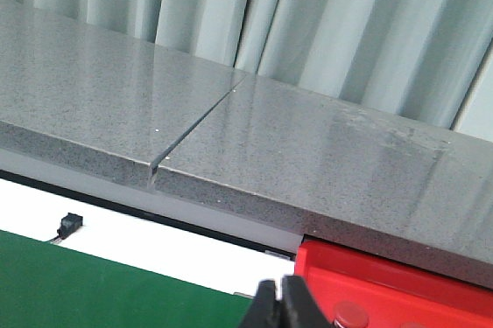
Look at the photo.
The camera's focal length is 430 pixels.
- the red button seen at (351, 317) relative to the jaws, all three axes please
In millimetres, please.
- Right by 72 millimeters, then down by 206 millimeters, then forward by 278 millimeters.
